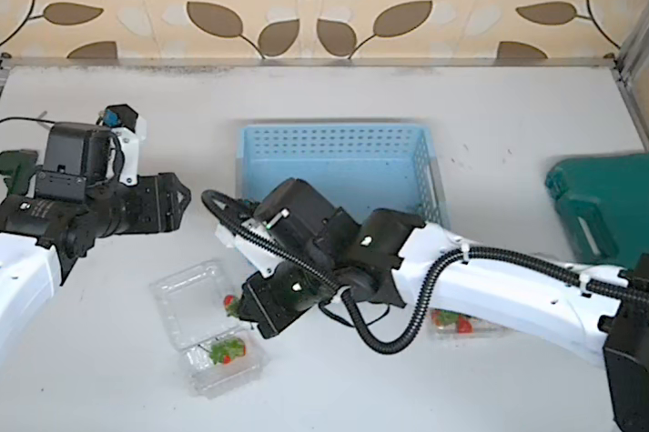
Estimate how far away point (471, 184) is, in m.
1.058
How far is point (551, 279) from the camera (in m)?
0.507
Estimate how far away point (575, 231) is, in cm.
98.1
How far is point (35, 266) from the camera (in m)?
0.545
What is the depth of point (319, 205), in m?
0.662
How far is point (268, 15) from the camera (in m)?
1.198
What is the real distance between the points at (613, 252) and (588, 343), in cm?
53.5
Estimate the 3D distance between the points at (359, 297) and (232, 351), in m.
0.325
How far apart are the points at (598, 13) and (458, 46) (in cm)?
24.6
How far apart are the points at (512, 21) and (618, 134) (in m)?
0.266
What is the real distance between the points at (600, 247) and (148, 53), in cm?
82.8
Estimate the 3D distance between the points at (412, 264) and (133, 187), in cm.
33.2
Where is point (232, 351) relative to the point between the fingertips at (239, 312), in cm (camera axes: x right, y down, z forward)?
-1.2, 6.6, 5.5
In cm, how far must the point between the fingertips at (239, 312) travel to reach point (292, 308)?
11.4
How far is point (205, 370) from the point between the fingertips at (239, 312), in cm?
12.1
